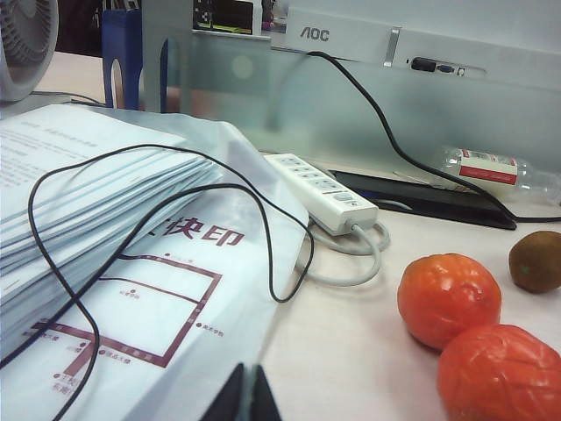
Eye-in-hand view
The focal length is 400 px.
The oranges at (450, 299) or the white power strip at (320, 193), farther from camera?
the white power strip
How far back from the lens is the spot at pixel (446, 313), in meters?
approx. 0.292m
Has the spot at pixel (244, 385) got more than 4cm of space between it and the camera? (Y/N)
Y
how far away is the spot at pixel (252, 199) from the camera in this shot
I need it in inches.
approx. 17.1in
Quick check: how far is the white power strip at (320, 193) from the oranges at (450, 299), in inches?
approx. 8.3in
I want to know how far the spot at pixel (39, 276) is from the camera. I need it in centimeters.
approx. 25.5cm
